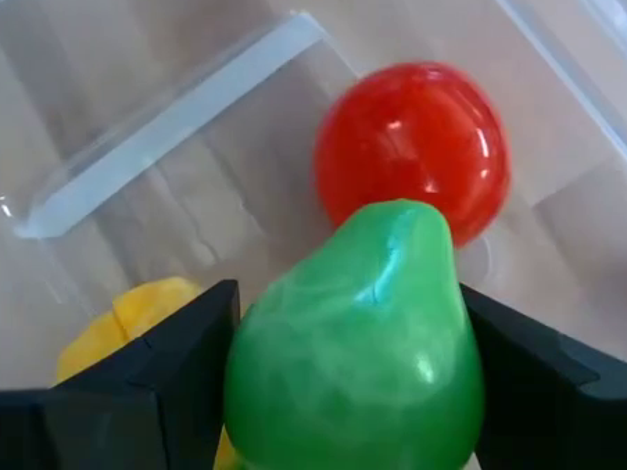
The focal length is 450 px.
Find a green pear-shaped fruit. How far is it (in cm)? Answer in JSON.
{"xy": [355, 388], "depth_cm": 6.8}
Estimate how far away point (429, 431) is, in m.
0.068
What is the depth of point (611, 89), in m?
0.161
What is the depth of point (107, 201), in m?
0.139
